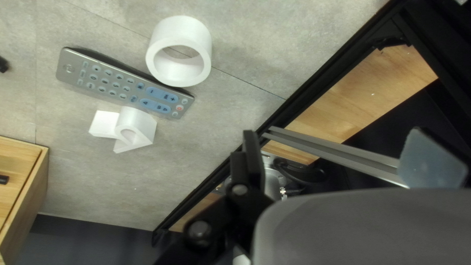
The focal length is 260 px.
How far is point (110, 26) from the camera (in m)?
0.28
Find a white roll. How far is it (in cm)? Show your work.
Position in the image: (180, 30)
Edge pixels: (177, 86), (180, 15)
Size in pixels = √((180 − 177)² + (86 − 15)²) = 71 px
Real size ≈ 7.2 cm
Depth = focal length × real size ÷ size in pixels = 260 × 7.2 ÷ 71 = 26.4 cm
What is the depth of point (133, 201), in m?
0.62
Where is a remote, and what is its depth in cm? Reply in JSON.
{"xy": [89, 70], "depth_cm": 28.9}
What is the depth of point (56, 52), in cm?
30.2
